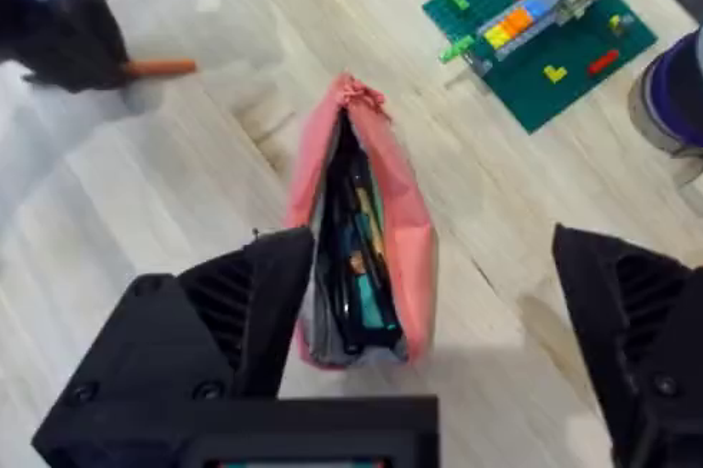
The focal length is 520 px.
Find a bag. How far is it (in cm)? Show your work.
Pixel: (364, 319)
Edges: (349, 74), (371, 355)
Size in the image = sqrt((371 - 349)^2 + (355 - 74)^2) = 282 px
True size ≈ 20.8 cm
Distance = focal length * true size / size in the image = 520 * 20.8 / 282 = 38.4 cm
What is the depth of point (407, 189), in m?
0.374
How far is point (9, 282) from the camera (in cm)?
42.4
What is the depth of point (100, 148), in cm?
45.3
